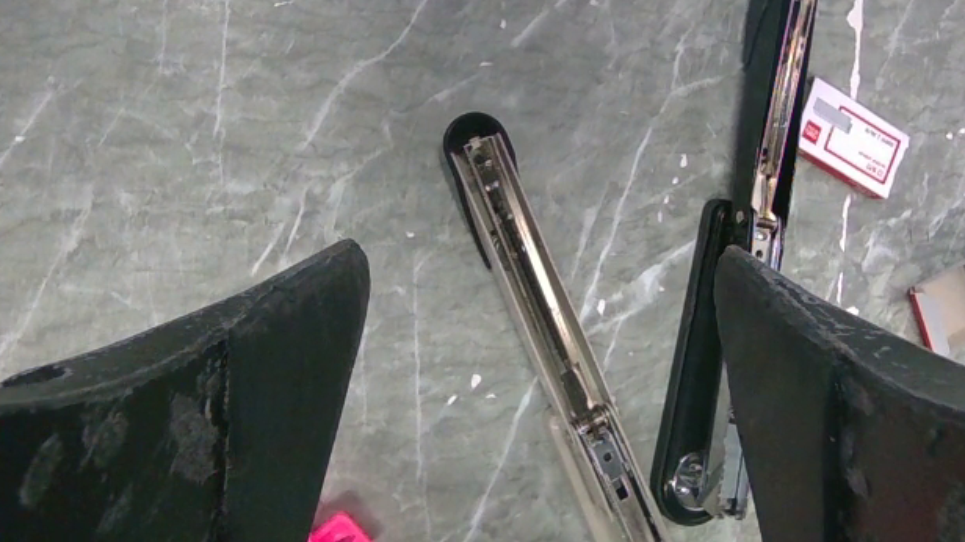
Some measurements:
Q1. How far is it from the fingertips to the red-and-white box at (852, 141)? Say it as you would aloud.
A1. twenty-six centimetres

